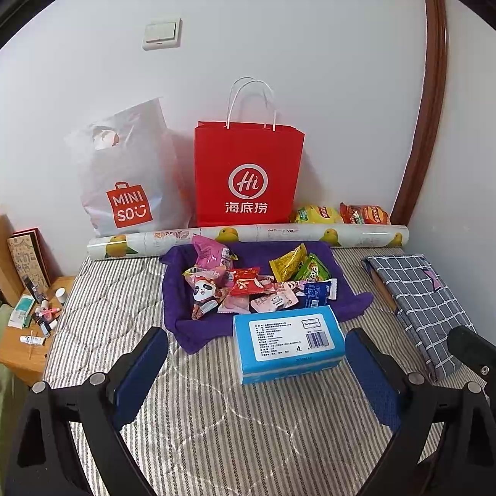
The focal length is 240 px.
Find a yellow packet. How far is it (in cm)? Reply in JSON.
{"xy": [284, 266], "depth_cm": 46.3}
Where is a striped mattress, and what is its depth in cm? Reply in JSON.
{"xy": [308, 434], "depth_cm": 25.2}
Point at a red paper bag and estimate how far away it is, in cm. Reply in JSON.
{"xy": [246, 166], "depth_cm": 45.2}
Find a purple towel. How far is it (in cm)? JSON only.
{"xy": [194, 334], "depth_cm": 33.6}
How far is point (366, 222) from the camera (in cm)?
65.9
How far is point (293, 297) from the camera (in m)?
0.410
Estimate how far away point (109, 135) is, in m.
0.307
